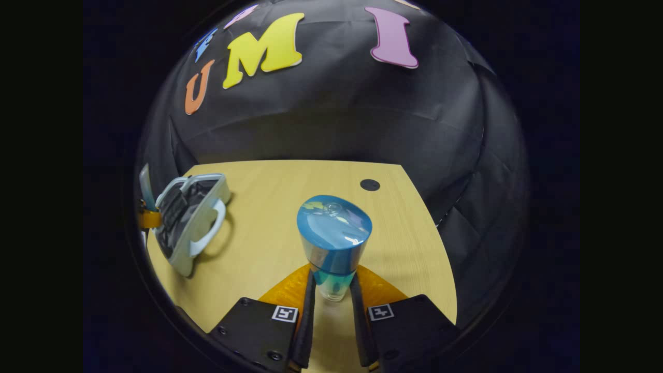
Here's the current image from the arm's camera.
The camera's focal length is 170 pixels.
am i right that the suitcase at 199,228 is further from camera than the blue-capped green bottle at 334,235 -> Yes
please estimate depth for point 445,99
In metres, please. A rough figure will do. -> About 0.38 metres
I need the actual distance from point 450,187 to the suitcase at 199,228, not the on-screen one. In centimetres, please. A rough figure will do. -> About 92 centimetres
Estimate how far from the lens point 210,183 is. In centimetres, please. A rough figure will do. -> About 37 centimetres
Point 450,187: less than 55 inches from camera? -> Yes
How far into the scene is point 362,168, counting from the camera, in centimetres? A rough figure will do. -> About 52 centimetres
